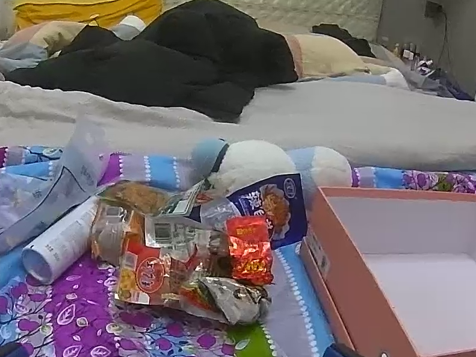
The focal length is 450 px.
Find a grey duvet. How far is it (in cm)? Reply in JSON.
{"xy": [359, 118], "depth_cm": 97.0}
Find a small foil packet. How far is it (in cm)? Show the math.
Location: (246, 248)
Endpoints: (229, 254), (271, 249)
Size in the image = √((271 - 229)² + (254 - 249)²) = 42 px
Physical size ≈ 5.9 cm
Depth = focal length · physical size / size in the image = 450 · 5.9 / 42 = 63.2 cm
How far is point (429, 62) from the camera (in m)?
2.07
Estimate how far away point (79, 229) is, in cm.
61.5
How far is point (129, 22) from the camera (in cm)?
130.2
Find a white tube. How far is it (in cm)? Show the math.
Location: (56, 244)
Endpoints: (27, 274), (93, 220)
Size in the image = √((93 - 27)² + (274 - 220)²) = 85 px
Physical size ≈ 11.9 cm
Depth = focal length · physical size / size in the image = 450 · 11.9 / 85 = 63.0 cm
